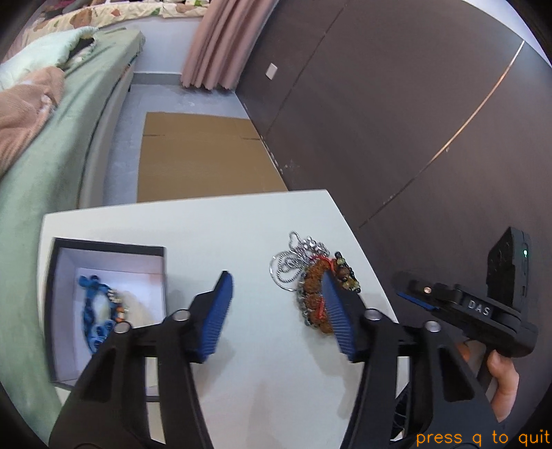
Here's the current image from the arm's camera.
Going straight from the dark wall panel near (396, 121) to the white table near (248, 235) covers 61.9 cm.
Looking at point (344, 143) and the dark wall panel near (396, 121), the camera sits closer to the dark wall panel near (396, 121).
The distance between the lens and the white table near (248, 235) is 26.0 cm.
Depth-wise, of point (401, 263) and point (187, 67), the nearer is point (401, 263).
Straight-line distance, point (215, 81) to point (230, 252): 151.2 cm.
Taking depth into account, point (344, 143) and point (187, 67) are 118.4 cm apart.
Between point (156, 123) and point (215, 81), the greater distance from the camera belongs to point (215, 81).
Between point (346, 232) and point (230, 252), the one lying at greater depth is point (346, 232).
